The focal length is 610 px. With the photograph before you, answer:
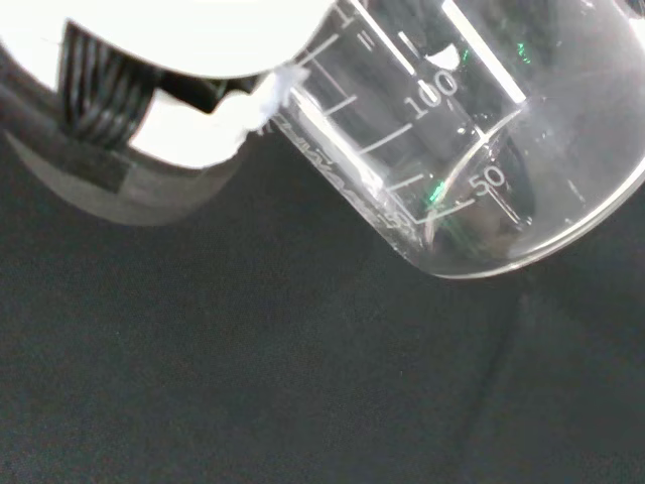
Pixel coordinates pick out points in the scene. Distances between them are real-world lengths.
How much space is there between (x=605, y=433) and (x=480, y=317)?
10.3cm

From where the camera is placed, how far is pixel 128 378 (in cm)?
22.6

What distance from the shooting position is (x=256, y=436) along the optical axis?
24.6cm

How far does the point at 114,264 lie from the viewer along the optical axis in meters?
0.228

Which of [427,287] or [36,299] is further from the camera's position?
[427,287]

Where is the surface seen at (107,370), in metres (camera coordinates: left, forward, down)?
(0.078, 0.223, 0.046)

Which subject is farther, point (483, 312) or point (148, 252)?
point (483, 312)

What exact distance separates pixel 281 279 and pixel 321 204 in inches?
1.50

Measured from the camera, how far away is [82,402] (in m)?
0.218

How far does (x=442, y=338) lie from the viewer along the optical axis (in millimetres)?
291

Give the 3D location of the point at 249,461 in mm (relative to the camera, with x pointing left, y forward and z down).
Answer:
(30, 243, 86)

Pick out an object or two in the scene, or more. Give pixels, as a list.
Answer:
- held beaker (475, 152)

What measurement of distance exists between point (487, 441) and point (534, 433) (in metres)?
0.030

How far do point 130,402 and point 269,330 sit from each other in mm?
59

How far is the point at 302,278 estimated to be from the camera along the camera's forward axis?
0.261m

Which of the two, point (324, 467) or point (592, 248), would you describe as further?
point (592, 248)

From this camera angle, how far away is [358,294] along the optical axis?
273 mm

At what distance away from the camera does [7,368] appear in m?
0.209
